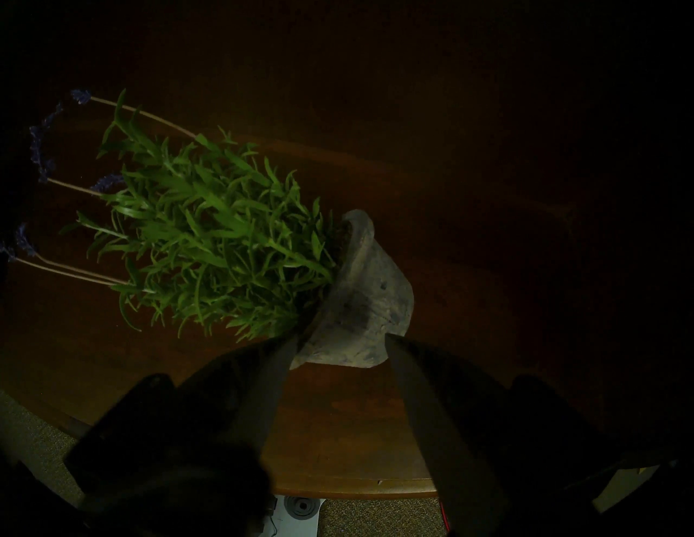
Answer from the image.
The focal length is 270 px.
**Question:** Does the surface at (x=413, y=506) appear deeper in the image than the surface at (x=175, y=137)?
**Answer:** Yes

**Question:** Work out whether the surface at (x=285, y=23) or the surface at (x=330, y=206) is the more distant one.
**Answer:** The more distant is the surface at (x=330, y=206).

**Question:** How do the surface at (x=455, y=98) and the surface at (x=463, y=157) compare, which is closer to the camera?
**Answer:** The surface at (x=455, y=98) is nearer.

